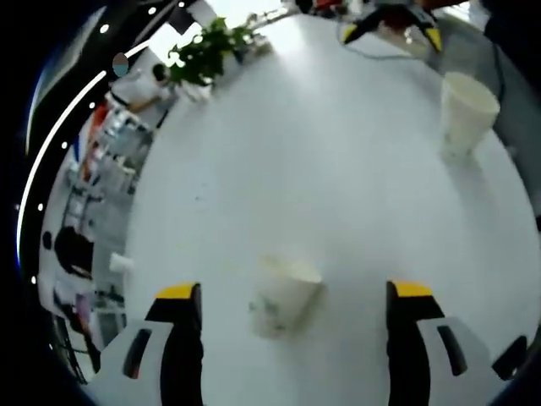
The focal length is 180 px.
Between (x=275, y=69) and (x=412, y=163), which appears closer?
(x=412, y=163)

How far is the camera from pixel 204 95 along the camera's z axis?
639 millimetres

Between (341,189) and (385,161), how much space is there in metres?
0.08

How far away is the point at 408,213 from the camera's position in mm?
181

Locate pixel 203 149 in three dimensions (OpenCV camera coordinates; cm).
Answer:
(-22.6, -15.6, 42.2)

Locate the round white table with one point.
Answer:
[339, 168]

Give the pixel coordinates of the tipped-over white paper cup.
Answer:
[282, 292]

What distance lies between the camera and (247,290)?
0.770 feet

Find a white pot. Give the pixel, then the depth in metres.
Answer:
[230, 64], 0.513 metres

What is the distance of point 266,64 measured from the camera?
0.49m

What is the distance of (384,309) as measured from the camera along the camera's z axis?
0.16 m

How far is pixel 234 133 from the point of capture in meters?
0.38

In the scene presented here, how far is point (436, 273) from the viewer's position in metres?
0.14

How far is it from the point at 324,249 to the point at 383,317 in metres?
0.11

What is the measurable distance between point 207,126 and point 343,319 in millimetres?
572

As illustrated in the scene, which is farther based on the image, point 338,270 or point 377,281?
point 338,270

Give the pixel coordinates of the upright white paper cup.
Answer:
[466, 110]

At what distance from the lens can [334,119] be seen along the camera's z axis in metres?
0.27

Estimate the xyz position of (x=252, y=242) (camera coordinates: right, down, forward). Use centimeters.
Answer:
(-5.3, 5.1, 25.9)

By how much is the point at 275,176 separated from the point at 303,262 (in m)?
0.14

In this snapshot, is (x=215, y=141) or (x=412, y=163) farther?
(x=215, y=141)
